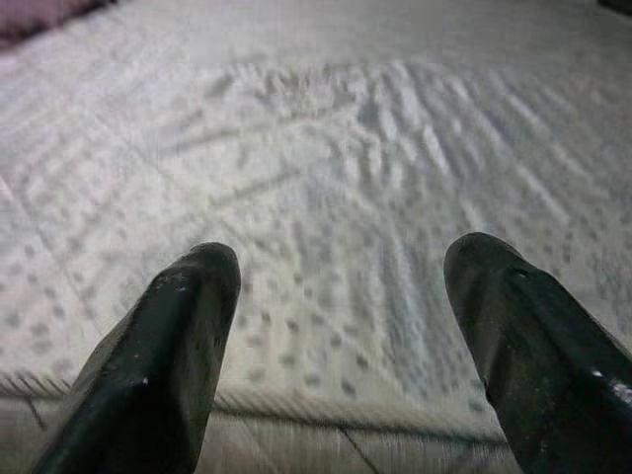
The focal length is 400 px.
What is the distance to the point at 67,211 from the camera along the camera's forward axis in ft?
0.958

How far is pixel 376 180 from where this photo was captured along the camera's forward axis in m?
0.355

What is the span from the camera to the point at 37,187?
31.2 cm

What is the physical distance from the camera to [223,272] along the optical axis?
9.3 cm

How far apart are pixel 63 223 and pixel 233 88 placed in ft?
0.933

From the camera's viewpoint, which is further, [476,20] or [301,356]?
[476,20]

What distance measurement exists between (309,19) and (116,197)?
2.181 ft

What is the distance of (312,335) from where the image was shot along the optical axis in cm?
22.5

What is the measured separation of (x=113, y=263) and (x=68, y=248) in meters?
0.035

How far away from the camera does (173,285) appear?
75 mm

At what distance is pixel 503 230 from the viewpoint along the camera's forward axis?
1.025 ft

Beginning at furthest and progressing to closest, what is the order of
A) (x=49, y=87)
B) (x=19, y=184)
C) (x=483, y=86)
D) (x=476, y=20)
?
1. (x=476, y=20)
2. (x=483, y=86)
3. (x=49, y=87)
4. (x=19, y=184)

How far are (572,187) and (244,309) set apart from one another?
0.325 meters

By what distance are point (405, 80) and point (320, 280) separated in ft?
1.362

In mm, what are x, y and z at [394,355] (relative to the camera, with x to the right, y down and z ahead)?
(41, 64, 219)

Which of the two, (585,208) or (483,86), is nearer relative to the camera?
(585,208)

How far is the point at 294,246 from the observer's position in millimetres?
280

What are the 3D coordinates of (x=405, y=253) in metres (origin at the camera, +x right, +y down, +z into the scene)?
(0.060, 0.011, 0.283)

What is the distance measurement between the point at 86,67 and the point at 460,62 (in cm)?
55.7

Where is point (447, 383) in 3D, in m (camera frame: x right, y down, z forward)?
(0.067, 0.076, 0.209)

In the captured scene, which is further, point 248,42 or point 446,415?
point 248,42

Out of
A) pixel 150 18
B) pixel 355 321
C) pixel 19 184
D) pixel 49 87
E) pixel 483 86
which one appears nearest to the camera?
pixel 355 321

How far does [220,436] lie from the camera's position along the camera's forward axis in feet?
0.622
